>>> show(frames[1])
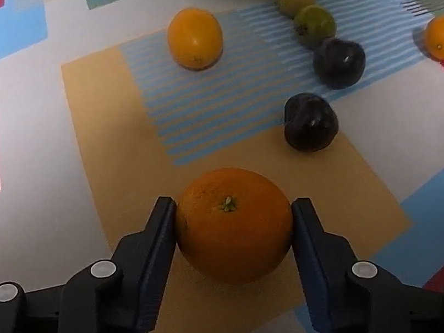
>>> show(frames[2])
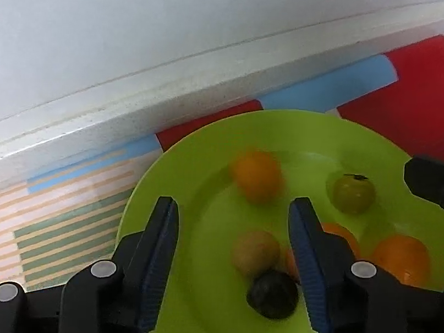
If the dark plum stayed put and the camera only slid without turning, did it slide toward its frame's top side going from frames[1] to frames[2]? yes
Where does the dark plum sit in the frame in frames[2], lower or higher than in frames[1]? lower
